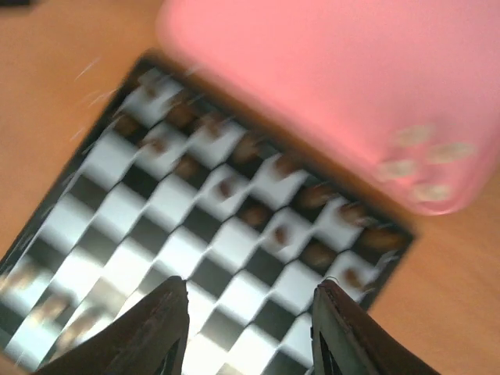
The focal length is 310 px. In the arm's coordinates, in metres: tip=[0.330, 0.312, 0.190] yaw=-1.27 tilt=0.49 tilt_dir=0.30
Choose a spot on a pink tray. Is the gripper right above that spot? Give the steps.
Pink tray: at (349, 73)
Spot straight below the gripper: (254, 236)
Error right in the image: about 0.083 m
Error up in the image: about 0.143 m
Image right, in the arm's axes = (cos(yaw), sin(yaw)) = (cos(-1.27), sin(-1.27)) = (0.296, -0.955)
Image up, in the arm's axes = (-sin(yaw), cos(yaw)) = (0.955, 0.296)
Move = error right * image right + error up * image up = 0.083 * (0.296, -0.955) + 0.143 * (0.955, 0.296) = (0.161, -0.037) m
Target = tip + move = (0.330, 0.312) + (0.161, -0.037) = (0.491, 0.275) m
Distance to move = sqrt(0.161^2 + (-0.037)^2) = 0.165 m
Lined up (within 0.02 m)? 0.165 >= 0.02, so no
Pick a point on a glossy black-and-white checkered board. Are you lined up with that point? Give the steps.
Glossy black-and-white checkered board: at (129, 226)
Spot straight below the gripper: (254, 236)
Error right in the image: about -0.105 m
Error up in the image: about 0.007 m
Image right, in the arm's axes = (cos(yaw), sin(yaw)) = (cos(-1.27), sin(-1.27)) = (0.296, -0.955)
Image up, in the arm's axes = (-sin(yaw), cos(yaw)) = (0.955, 0.296)
Move = error right * image right + error up * image up = -0.105 * (0.296, -0.955) + 0.007 * (0.955, 0.296) = (-0.024, 0.102) m
Target = tip + move = (0.330, 0.312) + (-0.024, 0.102) = (0.306, 0.414) m
Distance to move = sqrt((-0.024)^2 + 0.102^2) = 0.105 m
Lined up (within 0.02 m)? 0.105 >= 0.02, so no
